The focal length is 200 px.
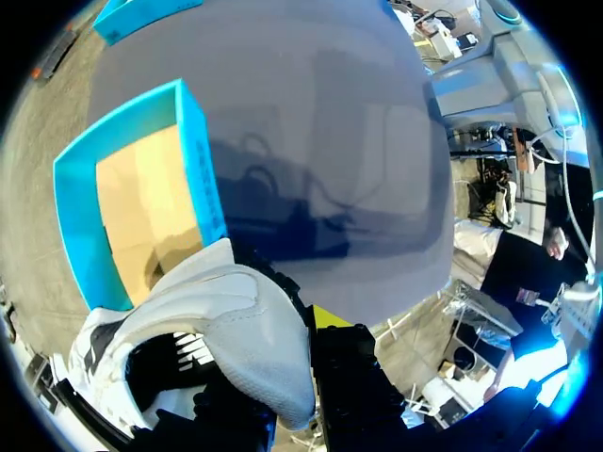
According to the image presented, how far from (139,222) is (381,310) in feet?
2.052

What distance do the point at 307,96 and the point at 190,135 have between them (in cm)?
24.8

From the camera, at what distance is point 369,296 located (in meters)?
0.469

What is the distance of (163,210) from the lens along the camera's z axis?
31.2cm

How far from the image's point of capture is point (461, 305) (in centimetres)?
171.6

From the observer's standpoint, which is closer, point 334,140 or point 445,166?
point 334,140

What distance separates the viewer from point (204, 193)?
24.9cm

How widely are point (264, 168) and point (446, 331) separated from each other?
10.658 ft

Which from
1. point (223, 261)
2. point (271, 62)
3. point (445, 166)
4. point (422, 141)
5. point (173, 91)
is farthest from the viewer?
point (445, 166)

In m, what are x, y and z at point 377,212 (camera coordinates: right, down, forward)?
(0.174, -0.041, 0.423)

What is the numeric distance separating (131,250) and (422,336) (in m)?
2.757

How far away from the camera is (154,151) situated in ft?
0.929

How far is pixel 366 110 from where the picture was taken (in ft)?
1.210

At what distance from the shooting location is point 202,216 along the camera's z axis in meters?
0.220

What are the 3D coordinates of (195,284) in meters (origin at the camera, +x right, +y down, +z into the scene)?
(-0.051, 0.027, 0.086)

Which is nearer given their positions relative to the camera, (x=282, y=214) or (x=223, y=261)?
(x=223, y=261)

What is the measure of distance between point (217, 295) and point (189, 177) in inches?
6.87

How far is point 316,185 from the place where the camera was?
37.9 centimetres

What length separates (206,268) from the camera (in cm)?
10.7

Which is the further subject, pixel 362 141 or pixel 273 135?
pixel 362 141

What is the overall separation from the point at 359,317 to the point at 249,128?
0.514 m

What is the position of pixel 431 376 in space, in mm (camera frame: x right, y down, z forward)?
(2567, 2827, 2423)

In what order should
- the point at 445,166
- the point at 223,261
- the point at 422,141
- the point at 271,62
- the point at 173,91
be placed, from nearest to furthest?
the point at 223,261 → the point at 173,91 → the point at 271,62 → the point at 422,141 → the point at 445,166
